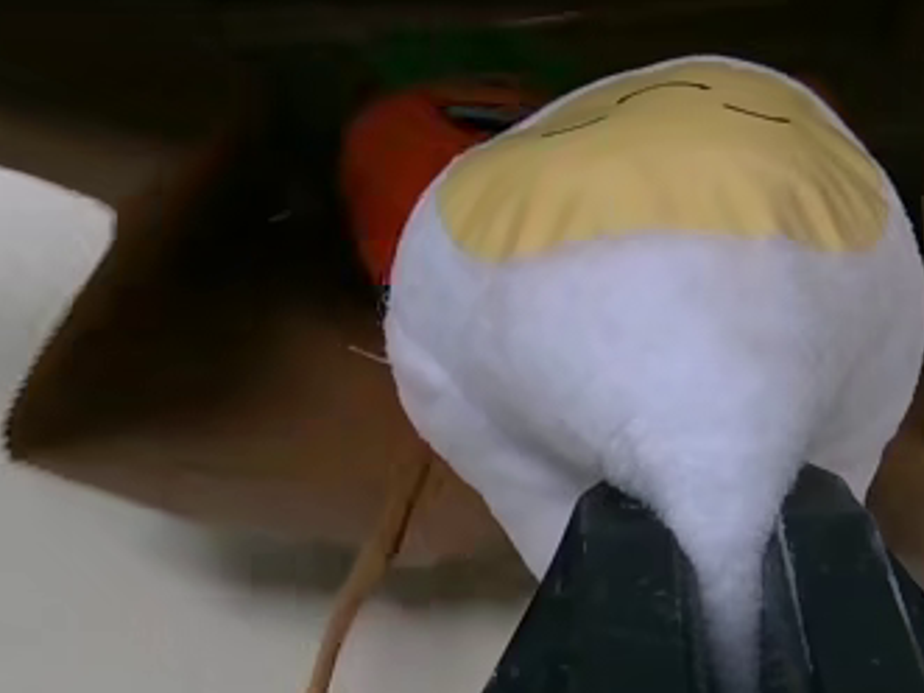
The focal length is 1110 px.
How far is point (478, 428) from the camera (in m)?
0.111
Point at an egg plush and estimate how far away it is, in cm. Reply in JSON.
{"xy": [660, 292], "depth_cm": 9.3}
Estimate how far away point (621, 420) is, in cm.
8.7
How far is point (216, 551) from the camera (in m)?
0.216
